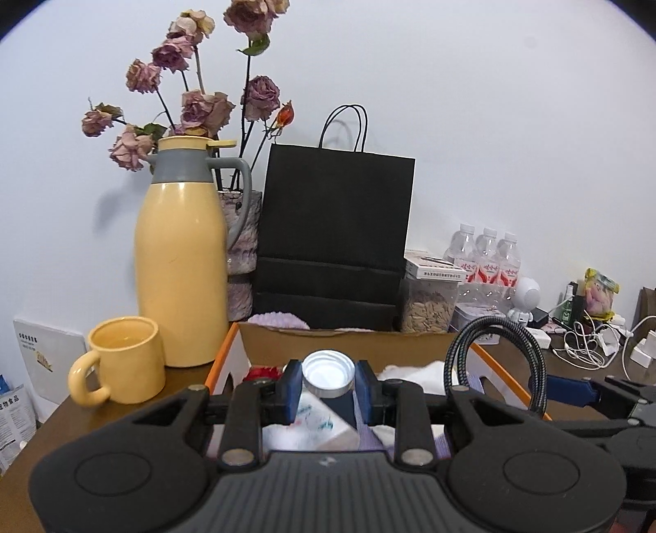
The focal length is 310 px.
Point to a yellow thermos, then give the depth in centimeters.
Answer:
[181,270], 34.8 centimeters

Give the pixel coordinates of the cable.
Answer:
[538, 363]

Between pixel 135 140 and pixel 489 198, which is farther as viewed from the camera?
pixel 489 198

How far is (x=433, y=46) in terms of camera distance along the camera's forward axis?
1.575ft

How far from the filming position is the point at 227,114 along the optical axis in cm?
38.2

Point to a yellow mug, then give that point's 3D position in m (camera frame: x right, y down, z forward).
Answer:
(123, 361), at (-0.224, 0.071, 0.273)

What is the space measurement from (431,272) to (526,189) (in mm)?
393

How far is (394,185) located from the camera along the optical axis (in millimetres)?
477

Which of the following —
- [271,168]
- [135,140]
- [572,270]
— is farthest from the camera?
[572,270]

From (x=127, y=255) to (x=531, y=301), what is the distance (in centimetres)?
96.3

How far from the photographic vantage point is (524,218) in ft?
2.011

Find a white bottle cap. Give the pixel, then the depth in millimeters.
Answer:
(328,372), 160 millimeters

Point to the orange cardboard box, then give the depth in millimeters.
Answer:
(369,338), 404 millimeters

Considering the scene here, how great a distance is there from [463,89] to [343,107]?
0.931 ft

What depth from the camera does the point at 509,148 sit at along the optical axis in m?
0.560

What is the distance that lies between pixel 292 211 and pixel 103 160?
512 millimetres

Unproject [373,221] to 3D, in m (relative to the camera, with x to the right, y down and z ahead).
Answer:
(0.075, -0.125, 0.500)

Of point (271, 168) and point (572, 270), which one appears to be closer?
point (271, 168)

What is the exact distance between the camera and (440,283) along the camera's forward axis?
51.0 cm

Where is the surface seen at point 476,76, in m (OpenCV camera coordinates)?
(0.339, -0.505, 0.503)

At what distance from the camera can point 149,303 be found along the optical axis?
1.151 ft

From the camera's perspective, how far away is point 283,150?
0.469 meters

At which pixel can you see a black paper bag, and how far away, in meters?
(336, 237), 0.511 meters
